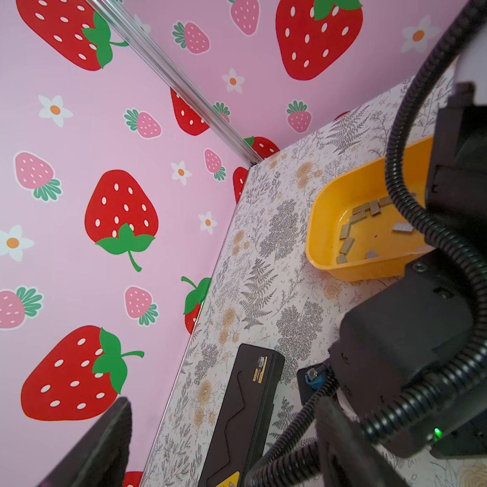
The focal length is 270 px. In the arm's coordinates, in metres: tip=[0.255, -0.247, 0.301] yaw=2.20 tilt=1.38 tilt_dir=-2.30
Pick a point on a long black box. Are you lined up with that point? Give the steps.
Long black box: at (247, 401)
Going straight down, the gripper lands: below the picture
Gap right in the picture ≈ -0.232 m
Gap up in the picture ≈ 0.130 m
Picture right, in the arm's axes = (cos(yaw), sin(yaw)) = (cos(2.20), sin(2.20)) = (-0.589, 0.808)
Picture up, in the arm's axes = (-sin(yaw), cos(yaw)) = (-0.808, -0.589)
Move = gap right × picture right + gap up × picture up = -0.232 × (-0.589, 0.808) + 0.130 × (-0.808, -0.589) = (0.032, -0.264) m
Target = tip + move = (0.255, -0.247) + (0.032, -0.264) = (0.287, -0.511) m
Length of the move = √(0.032² + (-0.264)²) = 0.266 m
Lined up (within 0.02 m)? 0.266 ≥ 0.02, so no
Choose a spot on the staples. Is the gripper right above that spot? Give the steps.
Staples: at (359, 217)
Going straight down, the gripper lands: below the picture
Gap right in the picture ≈ 0.029 m
Gap up in the picture ≈ 0.331 m
Picture right, in the arm's axes = (cos(yaw), sin(yaw)) = (cos(2.20), sin(2.20)) = (-0.589, 0.808)
Picture up, in the arm's axes = (-sin(yaw), cos(yaw)) = (-0.808, -0.589)
Move = gap right × picture right + gap up × picture up = 0.029 × (-0.589, 0.808) + 0.331 × (-0.808, -0.589) = (-0.285, -0.172) m
Target = tip + move = (0.255, -0.247) + (-0.285, -0.172) = (-0.030, -0.419) m
Length of the move = √((-0.285)² + (-0.172)²) = 0.333 m
Lined up (within 0.02 m)? 0.333 ≥ 0.02, so no
